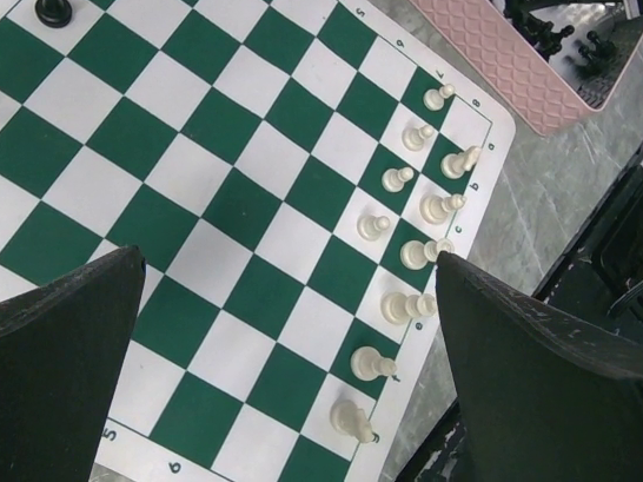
**Question:** To center the gripper on the black pawn at (54, 13), go left or right?
**Answer:** left

**Question:** Do we move right or left to line up with the board at (200, 116)?
**Answer:** left

**Question:** How far ahead of the fingertips, along the gripper's axis, is the black pawn at (54, 13)?
**Answer:** approximately 174 millimetres

**Question:** Is the gripper going to be short of the board at (200, 116) even after moving 300 millimetres in the direction it points?
**Answer:** no

